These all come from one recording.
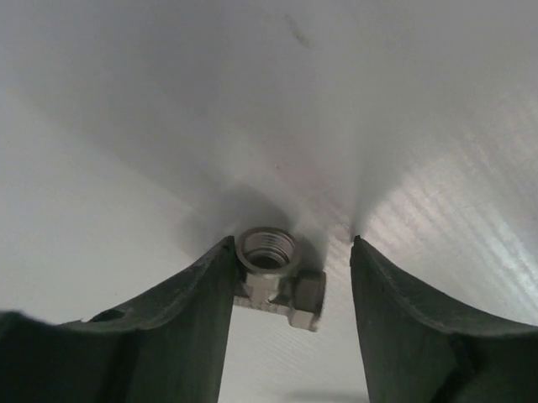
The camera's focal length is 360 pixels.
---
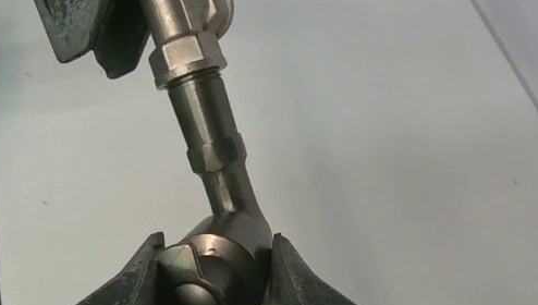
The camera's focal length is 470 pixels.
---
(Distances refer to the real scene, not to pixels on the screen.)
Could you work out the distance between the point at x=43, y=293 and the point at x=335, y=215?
around 30.5 centimetres

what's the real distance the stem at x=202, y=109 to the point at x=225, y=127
around 1.0 centimetres

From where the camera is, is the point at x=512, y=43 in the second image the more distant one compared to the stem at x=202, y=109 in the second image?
yes

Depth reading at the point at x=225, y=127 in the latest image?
around 15.5 centimetres

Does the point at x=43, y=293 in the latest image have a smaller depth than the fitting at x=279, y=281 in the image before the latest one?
no

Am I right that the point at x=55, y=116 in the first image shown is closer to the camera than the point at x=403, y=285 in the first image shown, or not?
no

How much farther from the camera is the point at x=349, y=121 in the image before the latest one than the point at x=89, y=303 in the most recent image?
3.5 centimetres

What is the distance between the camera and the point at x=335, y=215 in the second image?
around 51.7 centimetres

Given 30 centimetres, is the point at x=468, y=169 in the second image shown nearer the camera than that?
no

